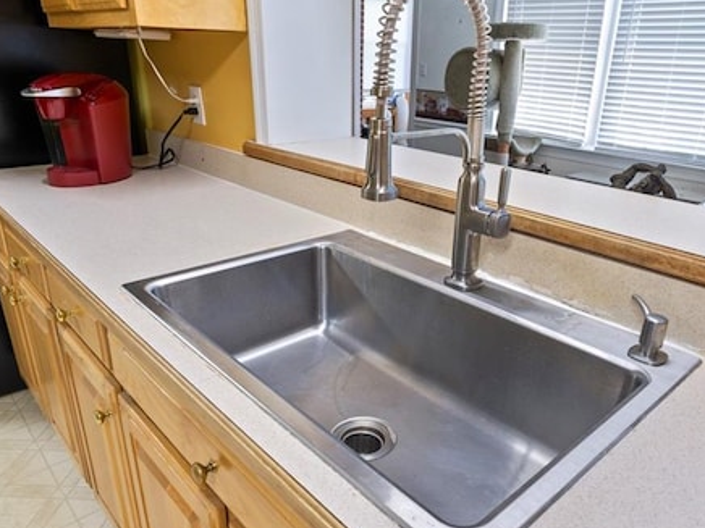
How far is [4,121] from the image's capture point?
1.86m

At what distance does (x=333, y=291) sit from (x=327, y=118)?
682 mm

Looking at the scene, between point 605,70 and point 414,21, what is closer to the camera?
point 605,70

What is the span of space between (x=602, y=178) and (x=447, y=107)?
1311 mm

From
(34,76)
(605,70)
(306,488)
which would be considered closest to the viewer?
(306,488)

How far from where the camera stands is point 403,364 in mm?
1069

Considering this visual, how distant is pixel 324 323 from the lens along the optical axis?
3.99ft

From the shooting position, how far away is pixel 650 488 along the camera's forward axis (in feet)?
1.67

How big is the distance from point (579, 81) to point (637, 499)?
3.69m

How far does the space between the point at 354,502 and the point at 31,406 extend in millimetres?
1984

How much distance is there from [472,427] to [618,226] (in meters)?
0.41

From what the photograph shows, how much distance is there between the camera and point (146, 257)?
1.12 meters

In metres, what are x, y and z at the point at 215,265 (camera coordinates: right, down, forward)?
(-0.26, 0.00, 1.09)

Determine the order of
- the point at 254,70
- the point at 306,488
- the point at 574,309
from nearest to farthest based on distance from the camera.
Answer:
the point at 306,488
the point at 574,309
the point at 254,70

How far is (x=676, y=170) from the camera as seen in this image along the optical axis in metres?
3.26

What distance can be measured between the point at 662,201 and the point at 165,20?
3.86ft

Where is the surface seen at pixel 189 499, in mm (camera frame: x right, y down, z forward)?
(-235, 345, 824)

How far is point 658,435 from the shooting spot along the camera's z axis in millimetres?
585

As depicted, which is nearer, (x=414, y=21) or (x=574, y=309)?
(x=574, y=309)

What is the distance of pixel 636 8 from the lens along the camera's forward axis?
327 cm

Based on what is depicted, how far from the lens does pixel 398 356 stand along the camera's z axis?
108 centimetres

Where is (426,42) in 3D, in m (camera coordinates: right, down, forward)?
(0.58, -1.72, 4.29)

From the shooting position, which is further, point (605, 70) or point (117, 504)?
point (605, 70)
